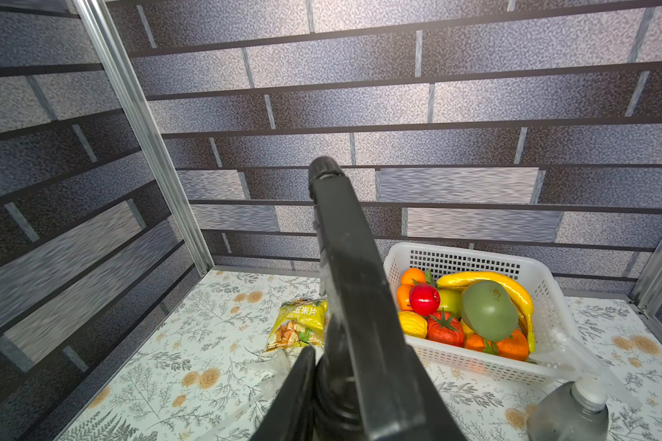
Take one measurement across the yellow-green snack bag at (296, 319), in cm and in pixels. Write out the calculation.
Actual size ≈ 9.7 cm
Opposite edges: (296, 300), (297, 346)
Apparent size = √((297 - 296)² + (346 - 300)²) = 46 px
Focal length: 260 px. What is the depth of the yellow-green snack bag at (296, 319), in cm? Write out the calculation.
Depth = focal length · actual size / apparent size = 260 · 9.7 / 46 = 54.8 cm
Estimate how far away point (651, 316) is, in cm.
60.8
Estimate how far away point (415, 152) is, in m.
0.584
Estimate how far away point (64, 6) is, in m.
0.495
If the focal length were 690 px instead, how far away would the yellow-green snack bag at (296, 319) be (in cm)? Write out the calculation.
Depth = focal length · actual size / apparent size = 690 · 9.7 / 46 = 145.5 cm
